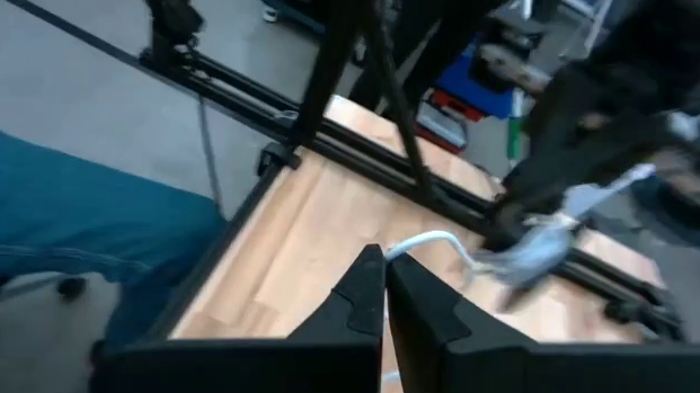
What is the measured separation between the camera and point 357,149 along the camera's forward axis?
617mm

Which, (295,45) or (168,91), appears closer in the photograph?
(168,91)

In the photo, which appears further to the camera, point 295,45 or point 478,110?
point 295,45

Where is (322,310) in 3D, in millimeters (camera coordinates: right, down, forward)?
(-5, 21, 68)

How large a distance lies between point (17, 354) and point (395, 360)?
945 millimetres

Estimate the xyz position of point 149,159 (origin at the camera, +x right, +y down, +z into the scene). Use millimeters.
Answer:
(-741, -137, 1344)

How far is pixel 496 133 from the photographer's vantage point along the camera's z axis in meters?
2.460

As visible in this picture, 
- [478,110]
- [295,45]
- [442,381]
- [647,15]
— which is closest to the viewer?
[442,381]

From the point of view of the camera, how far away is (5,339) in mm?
849

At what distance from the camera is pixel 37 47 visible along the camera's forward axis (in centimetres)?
148.0

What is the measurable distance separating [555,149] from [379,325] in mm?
185

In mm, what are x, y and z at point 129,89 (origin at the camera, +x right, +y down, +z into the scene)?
(-925, -448, 1523)

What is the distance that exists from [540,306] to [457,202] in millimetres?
204

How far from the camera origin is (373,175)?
58.9 centimetres

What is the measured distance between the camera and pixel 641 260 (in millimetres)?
742

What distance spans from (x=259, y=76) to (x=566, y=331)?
177.4 centimetres

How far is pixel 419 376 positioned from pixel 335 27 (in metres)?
0.449

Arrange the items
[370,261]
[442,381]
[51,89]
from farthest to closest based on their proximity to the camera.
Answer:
[51,89] → [370,261] → [442,381]

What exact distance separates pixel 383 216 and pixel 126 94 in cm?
143.0

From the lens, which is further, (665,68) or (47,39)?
(47,39)

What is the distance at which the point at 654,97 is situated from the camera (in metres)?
0.199

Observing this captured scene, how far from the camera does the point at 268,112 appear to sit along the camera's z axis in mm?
580

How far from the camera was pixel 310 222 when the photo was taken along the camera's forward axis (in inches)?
19.47
